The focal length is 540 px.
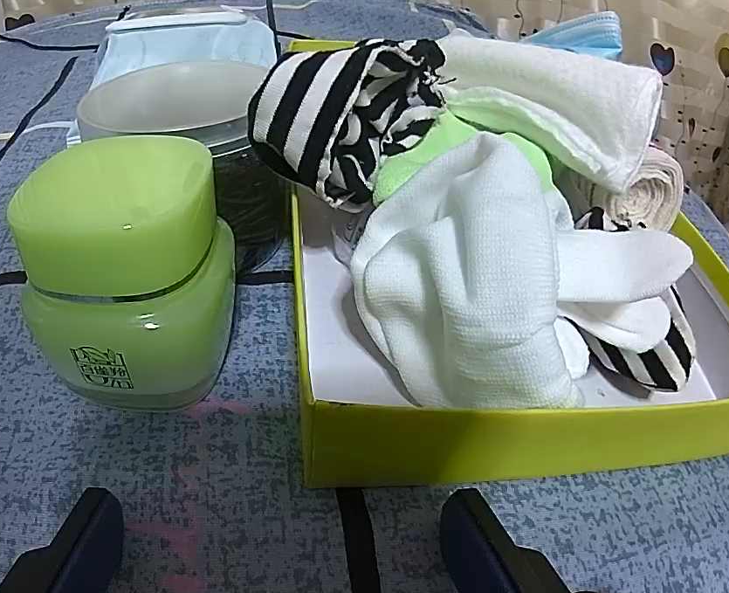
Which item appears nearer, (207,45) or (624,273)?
(624,273)

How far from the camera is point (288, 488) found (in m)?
0.120

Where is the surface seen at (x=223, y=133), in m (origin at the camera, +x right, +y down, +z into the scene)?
(-0.038, -0.046, 0.141)

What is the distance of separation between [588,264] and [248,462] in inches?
3.67

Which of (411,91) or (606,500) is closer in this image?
(606,500)

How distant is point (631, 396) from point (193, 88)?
0.170m

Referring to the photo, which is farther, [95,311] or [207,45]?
[207,45]

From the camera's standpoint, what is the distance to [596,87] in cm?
16.1

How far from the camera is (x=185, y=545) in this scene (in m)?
0.105

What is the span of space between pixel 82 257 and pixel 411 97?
109mm

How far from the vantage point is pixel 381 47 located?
15.1 cm

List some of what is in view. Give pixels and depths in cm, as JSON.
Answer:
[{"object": "striped sock", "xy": [340, 126], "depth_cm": 14.3}, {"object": "blue mask", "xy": [585, 30], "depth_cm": 19.8}, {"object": "yellow-green box", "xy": [532, 444], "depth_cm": 11.5}, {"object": "white sock", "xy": [463, 292], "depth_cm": 11.1}, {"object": "white towel", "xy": [559, 108], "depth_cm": 17.5}, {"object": "green jar", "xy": [124, 274], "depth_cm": 10.3}]

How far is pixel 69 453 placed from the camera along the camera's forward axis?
0.118m

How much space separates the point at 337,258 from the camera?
0.613 feet

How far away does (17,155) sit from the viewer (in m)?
0.242

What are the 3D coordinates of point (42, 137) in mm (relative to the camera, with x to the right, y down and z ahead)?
(-178, -97, 258)

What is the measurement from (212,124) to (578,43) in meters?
0.159

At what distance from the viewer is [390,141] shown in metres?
0.155
